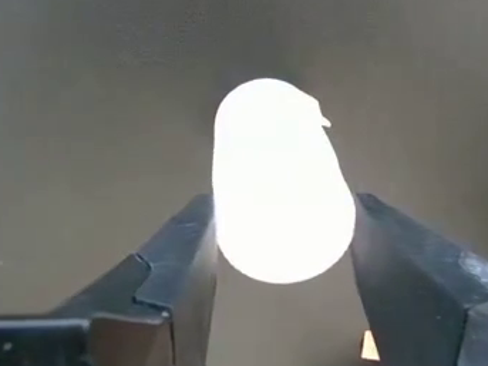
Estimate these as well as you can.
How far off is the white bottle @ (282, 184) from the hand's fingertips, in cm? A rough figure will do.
2

